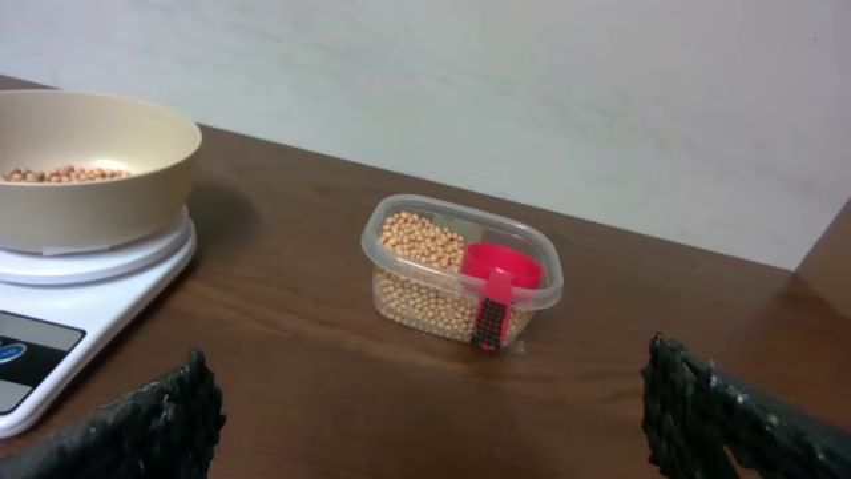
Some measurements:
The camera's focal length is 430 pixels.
Prompt: What forward distance along the approach axis separates the fingertips from the small white digital scale at (72, 294)?
a) 443 mm b) 164 mm c) 269 mm d) 729 mm
Response: b)

Prompt: What forward distance along the approach axis separates the fingertips from the bowl at (89, 131)?
a) 157 mm b) 286 mm
Response: b)

Prompt: Would you say the small white digital scale at (72, 294) is left or right of the gripper?
a) right b) left
Response: b)

Prompt: To line the hand up with the bowl at (89, 131), how far left or right, and how far up or down?
a) 278 mm to the left, 4 mm up b) 278 mm to the right, 4 mm up
Response: a)

